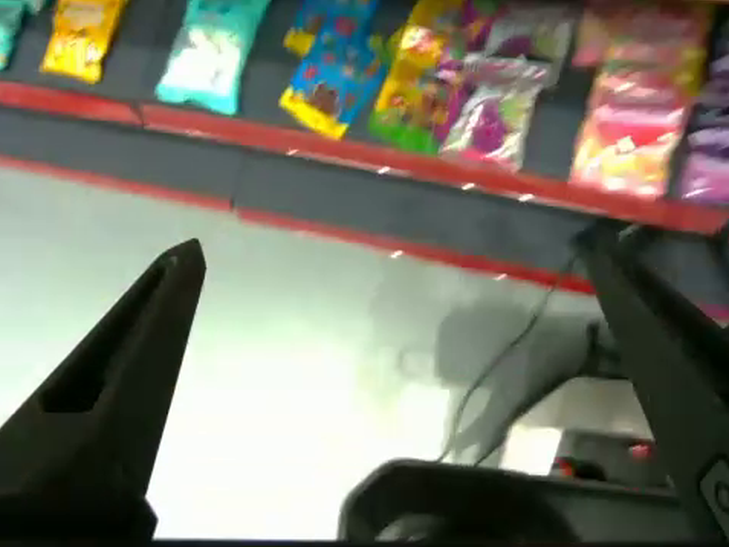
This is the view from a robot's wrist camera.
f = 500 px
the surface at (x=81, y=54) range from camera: 0.76 m
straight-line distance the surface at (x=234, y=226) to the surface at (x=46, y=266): 0.52 m
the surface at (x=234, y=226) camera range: 1.21 m
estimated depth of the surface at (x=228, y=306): 1.21 m
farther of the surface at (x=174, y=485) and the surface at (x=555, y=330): the surface at (x=174, y=485)
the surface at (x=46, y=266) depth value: 1.28 m
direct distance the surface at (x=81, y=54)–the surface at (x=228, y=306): 0.62 m
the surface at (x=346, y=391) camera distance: 1.15 m
